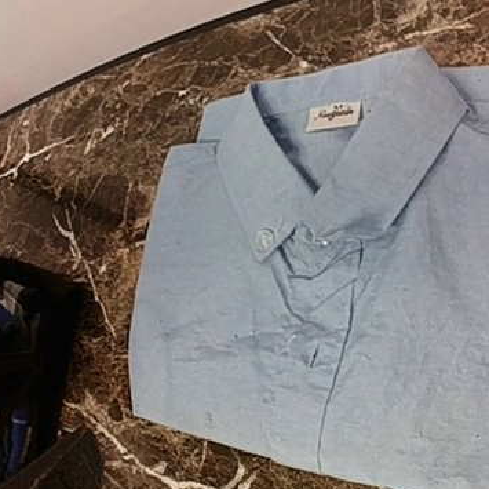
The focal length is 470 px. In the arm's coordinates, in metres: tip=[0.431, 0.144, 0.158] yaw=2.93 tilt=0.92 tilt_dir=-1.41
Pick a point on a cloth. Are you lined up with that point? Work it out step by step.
Cloth: pixel (365, 302)
Going straight down, the gripper lands at: (423, 428)
Error right in the image ~ -0.026 m
Error up in the image ~ 0.063 m
Image right, in the arm's axes = (cos(yaw), sin(yaw)) = (cos(2.93), sin(2.93)) = (-0.978, 0.210)
Image up, in the arm's axes = (-sin(yaw), cos(yaw)) = (-0.210, -0.978)
Move = error right * image right + error up * image up = -0.026 * (-0.978, 0.210) + 0.063 * (-0.210, -0.978) = (0.012, -0.067) m
Goal = tip + move = (0.431, 0.144) + (0.012, -0.067) = (0.443, 0.077) m
Distance to move = sqrt(0.012**2 + (-0.067)**2) = 0.068 m
Lined up (within 0.02 m)? 0.068 >= 0.02, so no
